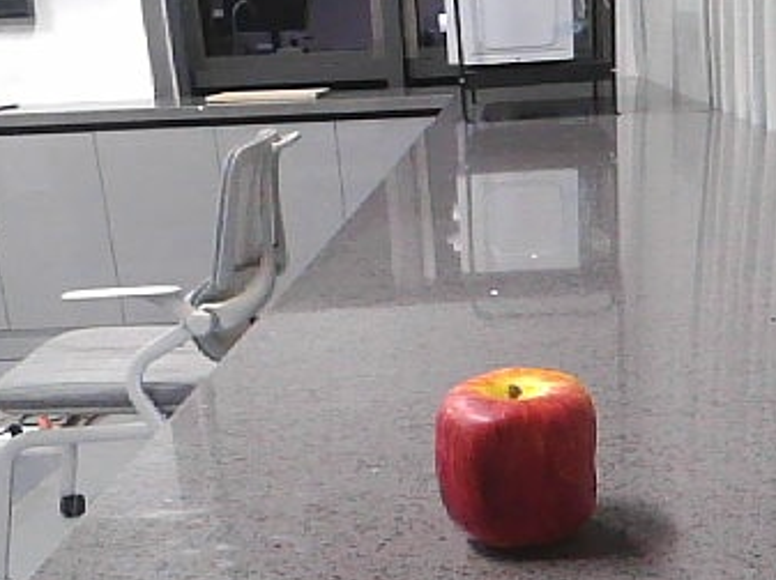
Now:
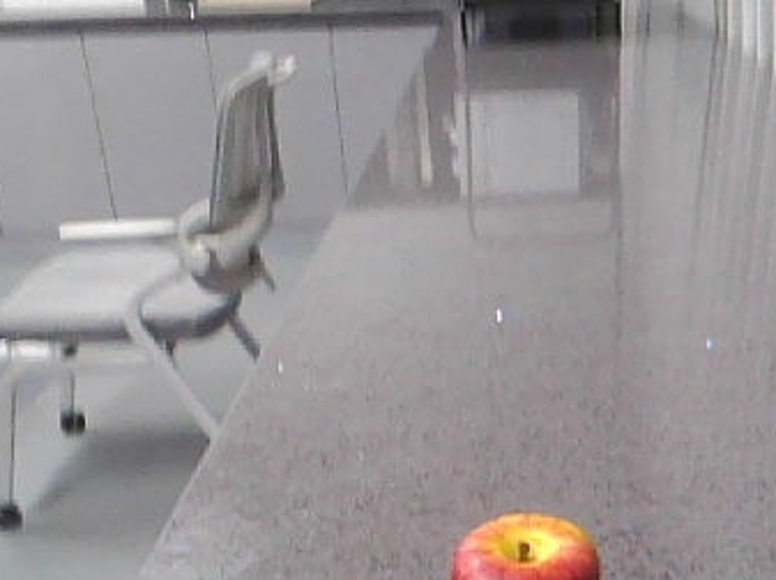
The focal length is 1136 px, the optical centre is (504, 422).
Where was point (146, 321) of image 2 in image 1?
[147, 386]
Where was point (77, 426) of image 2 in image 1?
[76, 508]
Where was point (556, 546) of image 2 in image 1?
[547, 388]
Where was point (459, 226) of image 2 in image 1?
[457, 237]
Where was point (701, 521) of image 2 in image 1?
[703, 425]
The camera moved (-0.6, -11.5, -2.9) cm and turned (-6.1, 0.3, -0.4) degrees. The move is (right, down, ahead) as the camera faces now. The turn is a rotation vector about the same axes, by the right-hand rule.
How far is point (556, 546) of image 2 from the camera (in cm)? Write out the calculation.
In image 1: (547, 388)
Lens distortion: small
With the camera's turn undone = (547, 388) rotated by (6.1, -0.3, 0.4) degrees = (542, 266)
Shift in y = 266 − 546 = -280 px
Pixels from centre = 266 − 422 = -156 px
Depth = (focal length × move down − pixels from centre × move ahead) ÷ shift = (1136 × (-11.5) − (-156) × (-2.9)) ÷ (-280) = (-13064 − 452.4) ÷ (-280) = -13516.4 ÷ (-280) = 48.3 cm
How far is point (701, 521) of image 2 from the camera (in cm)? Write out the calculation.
In image 1: (703, 425)
Lens distortion: small
With the camera's turn undone = (703, 425) rotated by (6.1, -0.3, 0.4) degrees = (698, 305)
Shift in y = 305 − 521 = -216 px
Pixels from centre = 305 − 422 = -117 px
Depth = (focal length × move down − pixels from centre × move ahead) ÷ shift = (1136 × (-11.5) − (-117) × (-2.9)) ÷ (-216) = (-13064 − 339.3) ÷ (-216) = -13403.3 ÷ (-216) = 62.1 cm
